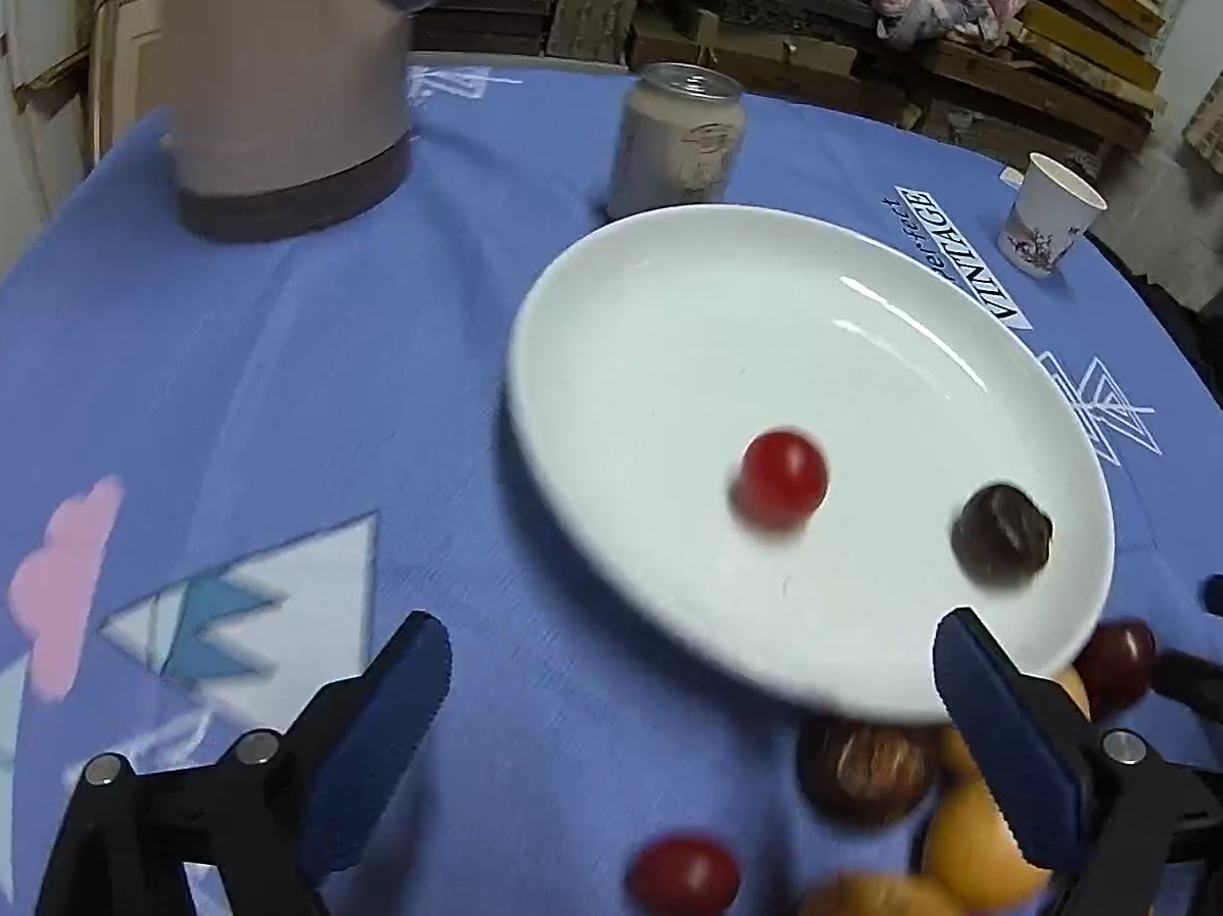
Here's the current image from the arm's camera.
Operator: how wide would u say the cherry tomato @ (784, 468) is
Robot: 3 centimeters.
Operator: Which would the camera see as farther away: the paper cup or the white plate?
A) the paper cup
B) the white plate
Robot: A
Operator: What's the range from the camera to the beige thermos jug?
A) 5 centimeters
B) 11 centimeters
C) 24 centimeters
D) 53 centimeters
Robot: C
